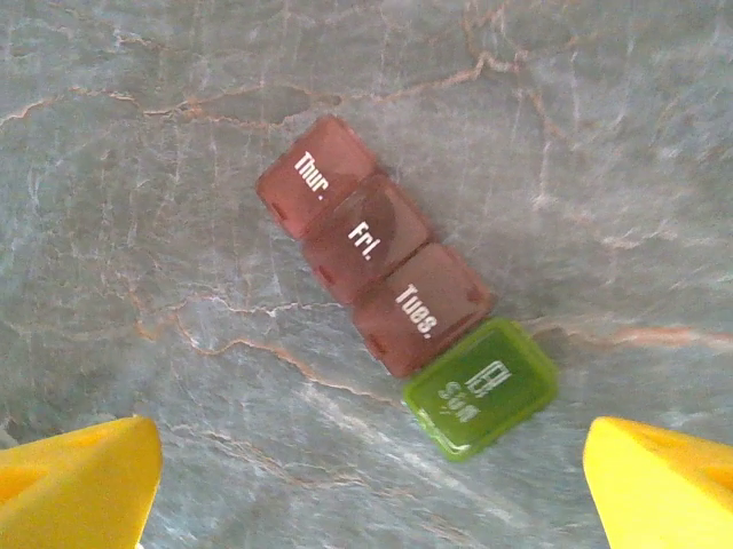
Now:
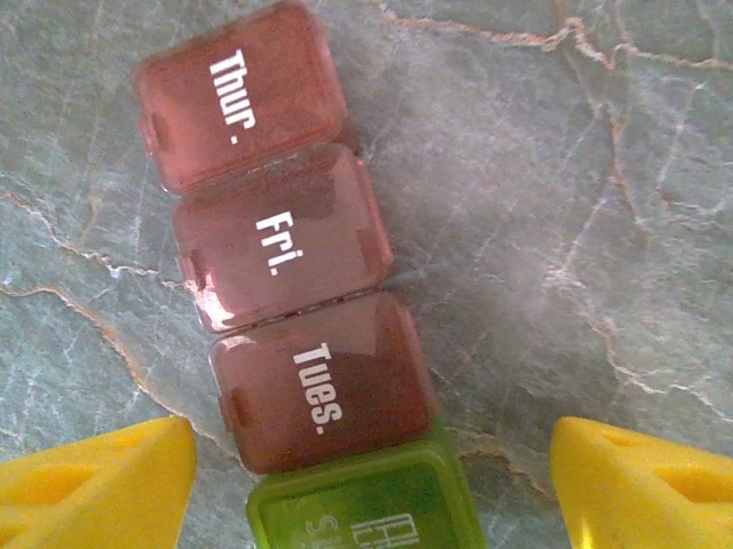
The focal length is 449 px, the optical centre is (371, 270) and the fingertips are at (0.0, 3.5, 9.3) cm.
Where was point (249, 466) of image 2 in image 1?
[395, 376]
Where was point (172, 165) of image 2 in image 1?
[292, 225]
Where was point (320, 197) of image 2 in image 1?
[377, 208]
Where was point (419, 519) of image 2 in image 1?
[505, 361]
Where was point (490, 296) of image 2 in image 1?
[504, 231]
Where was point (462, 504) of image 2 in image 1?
[527, 345]
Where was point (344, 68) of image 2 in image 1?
[364, 137]
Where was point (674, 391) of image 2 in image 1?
[646, 240]
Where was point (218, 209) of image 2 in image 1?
[325, 238]
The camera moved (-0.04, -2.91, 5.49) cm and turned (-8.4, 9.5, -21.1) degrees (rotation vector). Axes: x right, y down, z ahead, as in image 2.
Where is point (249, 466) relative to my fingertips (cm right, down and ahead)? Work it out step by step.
In image 1: (395, 376)
Lens distortion: small
With the camera's turn undone = (395, 376) rotated by (8.4, -9.5, 21.1) degrees = (295, 298)
Disparity in y = 298 - 466 = -168 px
Pixels from centre = 298 - 270 = 28 px
Depth = (focal length * move down - pixels from centre * move ahead) / disparity = (449 * (-2.91) - 28 * 5.49) / (-168) = (-1306.59 - 153.72) / (-168) = -1460.31 / (-168) = 8.7 cm
Right of the camera = (x - centre x) * depth / focal length = (249 - 371) * 8.7 / 449 = -2.4 cm
Down from the camera = (y - centre y) * depth / focal length = (466 - 270) * 8.7 / 449 = 3.8 cm
Offset = (right, down, depth) - fingertips = (-2.4, 3.8, 8.7) - (0.0, 3.5, 9.3) = (-2.4, 0.3, -0.6) cm
If I closed now, would that point be between the fingertips? maybe
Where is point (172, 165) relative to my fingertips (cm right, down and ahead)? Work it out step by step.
In image 1: (292, 225)
Lens distortion: small
With the camera's turn undone = (292, 225) rotated by (8.4, -9.5, 21.1) degrees = (246, 113)
Disparity in x = 246 - 172 = 74 px
Pixels from centre = 246 - 371 = -125 px
Depth = (focal length * move right - pixels from centre * move ahead) / disparity = (449 * (-0.04) - (-125) * 5.49) / 74 = (-17.96 - (-686.25)) / 74 = 668.29 / 74 = 9.0 cm
Right of the camera = (x - centre x) * depth / focal length = (172 - 371) * 9.0 / 449 = -4.0 cm
Down from the camera = (y - centre y) * depth / focal length = (165 - 270) * 9.0 / 449 = -2.1 cm
Offset = (right, down, depth) - fingertips = (-4.0, -2.1, 9.0) - (0.0, 3.5, 9.3) = (-4.0, -5.6, -0.3) cm
If I closed now, would that point be between the fingertips? no
